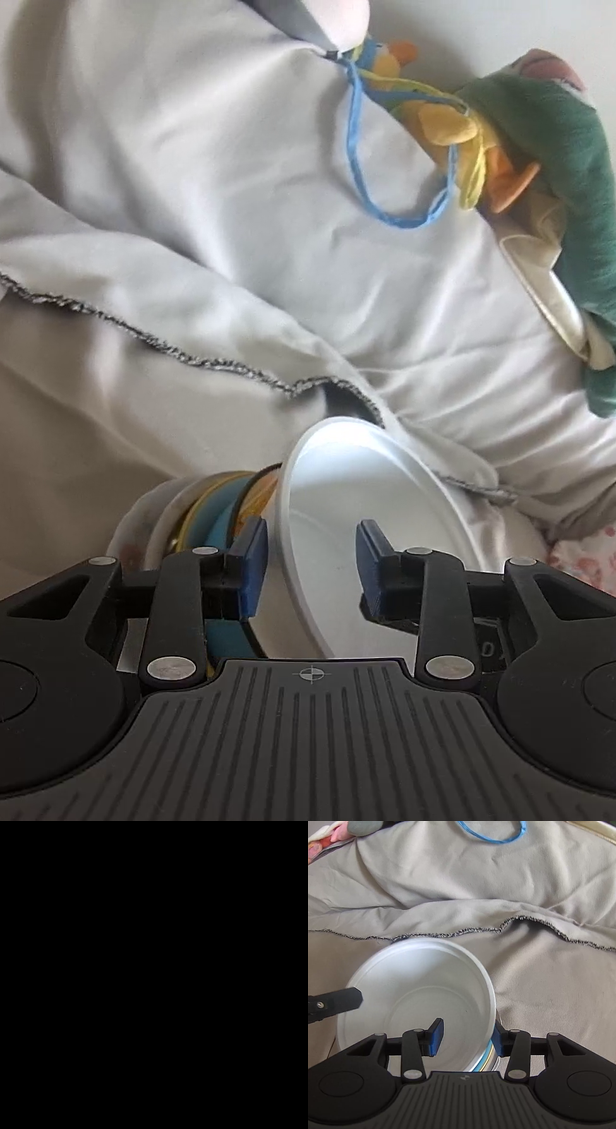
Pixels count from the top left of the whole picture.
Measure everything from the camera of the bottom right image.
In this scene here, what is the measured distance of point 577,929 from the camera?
0.34 metres

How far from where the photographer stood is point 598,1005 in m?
0.23

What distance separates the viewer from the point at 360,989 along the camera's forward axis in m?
0.14

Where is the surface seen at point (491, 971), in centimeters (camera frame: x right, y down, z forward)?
(5.0, -0.6, 29.6)

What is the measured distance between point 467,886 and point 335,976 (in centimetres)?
39.3

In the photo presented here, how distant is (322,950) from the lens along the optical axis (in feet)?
1.35

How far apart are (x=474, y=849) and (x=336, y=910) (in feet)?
1.91

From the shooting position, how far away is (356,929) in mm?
453

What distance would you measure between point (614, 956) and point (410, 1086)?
0.45 meters

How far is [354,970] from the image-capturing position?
356 mm

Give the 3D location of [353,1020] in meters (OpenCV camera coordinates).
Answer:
(-0.099, 0.041, 0.135)

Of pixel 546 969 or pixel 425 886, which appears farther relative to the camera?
pixel 425 886

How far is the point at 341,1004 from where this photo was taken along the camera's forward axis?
0.11 m

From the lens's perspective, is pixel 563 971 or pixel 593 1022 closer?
pixel 593 1022

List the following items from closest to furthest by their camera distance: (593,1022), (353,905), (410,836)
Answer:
(593,1022) → (410,836) → (353,905)

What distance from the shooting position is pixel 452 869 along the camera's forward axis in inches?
14.93

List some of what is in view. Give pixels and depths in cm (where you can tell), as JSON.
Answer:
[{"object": "dark stitched hem", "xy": [534, 920]}, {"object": "white bowl", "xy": [420, 996]}, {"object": "beige sofa cushion", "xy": [569, 991], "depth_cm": 25.7}]

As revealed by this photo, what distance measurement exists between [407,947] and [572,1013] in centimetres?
25.0
